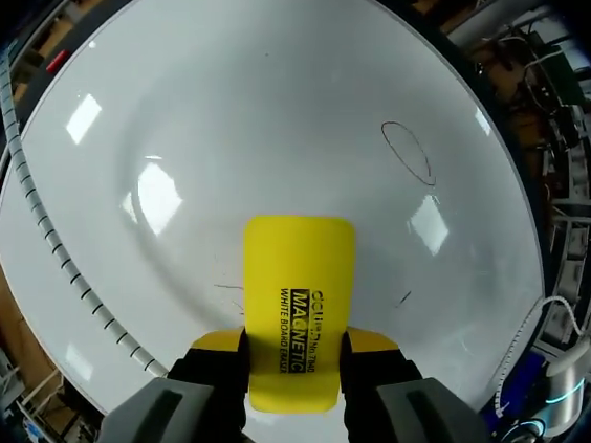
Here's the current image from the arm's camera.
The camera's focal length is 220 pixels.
From where this photo was taken, how far away is the eraser at column 300, row 302?
3.4 inches

what depth is the faint dark oval trace at column 408, row 152 at
5.8 inches

Between pixel column 184, row 162 and pixel column 474, row 180, what's closest to the camera?
pixel column 184, row 162

